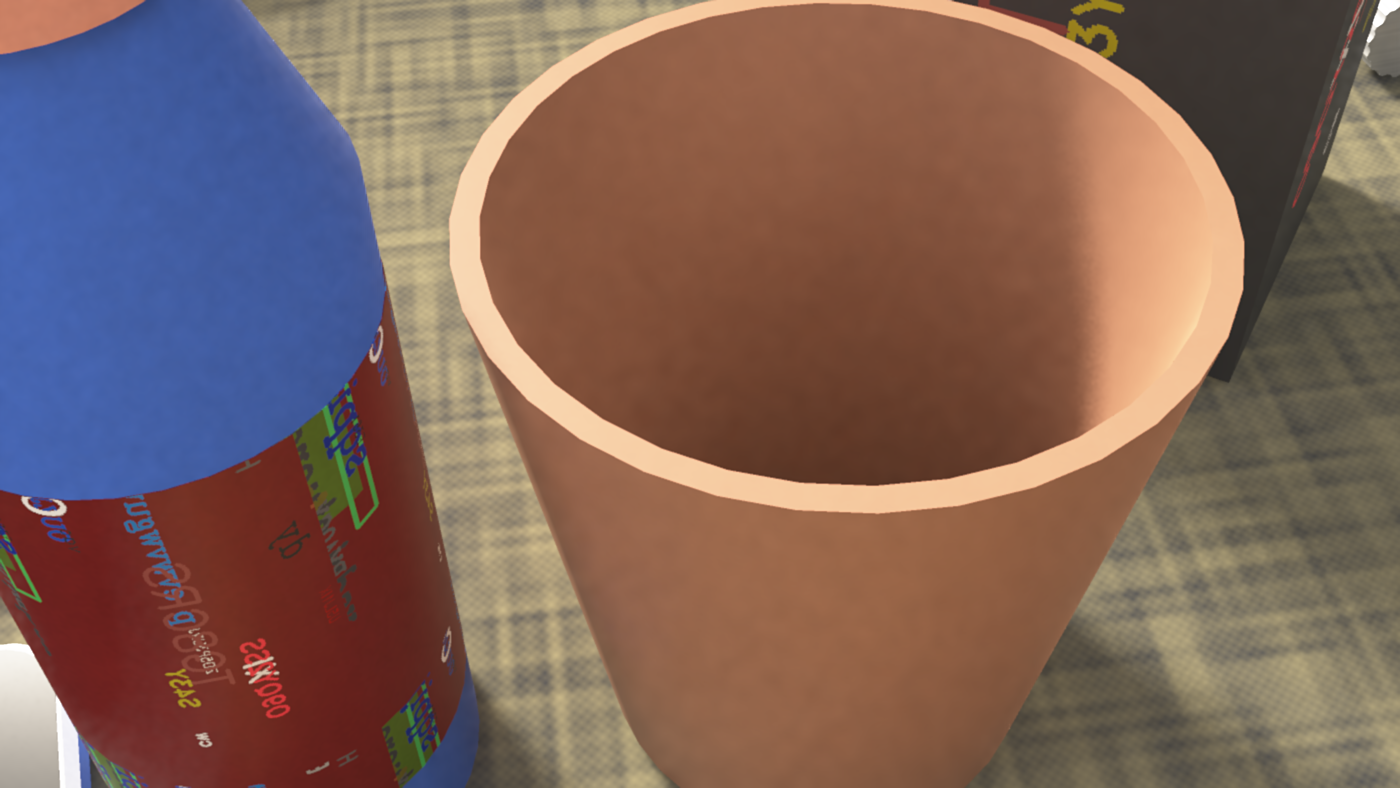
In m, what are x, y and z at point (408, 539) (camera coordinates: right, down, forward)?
(-0.031, 0.015, 0.172)

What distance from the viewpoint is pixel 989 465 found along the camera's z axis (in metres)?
0.22

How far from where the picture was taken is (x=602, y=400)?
0.20 meters

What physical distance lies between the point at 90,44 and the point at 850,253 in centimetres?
11.0

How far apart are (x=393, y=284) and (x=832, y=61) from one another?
0.11 metres

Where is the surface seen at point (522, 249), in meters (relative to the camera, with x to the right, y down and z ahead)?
(-0.019, -0.016, 0.178)

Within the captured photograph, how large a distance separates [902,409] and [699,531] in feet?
0.27

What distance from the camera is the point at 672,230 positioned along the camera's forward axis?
20.2cm

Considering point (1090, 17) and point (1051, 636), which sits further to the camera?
point (1090, 17)

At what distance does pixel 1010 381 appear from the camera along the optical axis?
0.680ft

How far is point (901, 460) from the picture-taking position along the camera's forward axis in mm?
228

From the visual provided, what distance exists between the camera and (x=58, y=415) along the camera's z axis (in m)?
0.13

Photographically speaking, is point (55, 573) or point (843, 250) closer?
point (55, 573)

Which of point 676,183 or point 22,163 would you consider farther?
point 676,183

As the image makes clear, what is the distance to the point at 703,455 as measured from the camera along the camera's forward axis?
22.6 cm

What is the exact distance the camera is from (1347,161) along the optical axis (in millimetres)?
291
